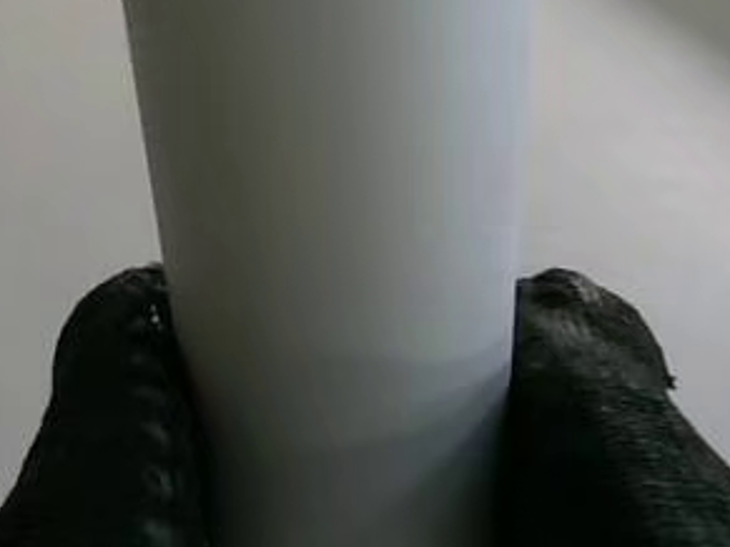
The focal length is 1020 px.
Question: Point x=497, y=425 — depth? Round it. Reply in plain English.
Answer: Maybe 8 centimeters.

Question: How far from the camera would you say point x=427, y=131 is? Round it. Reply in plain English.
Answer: About 6 centimeters from the camera.

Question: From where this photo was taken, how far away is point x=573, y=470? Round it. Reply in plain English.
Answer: I'd say 7 centimeters.

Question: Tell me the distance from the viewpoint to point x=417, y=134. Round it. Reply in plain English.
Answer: Close to 6 centimeters.

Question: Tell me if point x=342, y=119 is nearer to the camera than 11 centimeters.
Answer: Yes

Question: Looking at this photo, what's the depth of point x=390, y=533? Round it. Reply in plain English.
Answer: Maybe 8 centimeters.

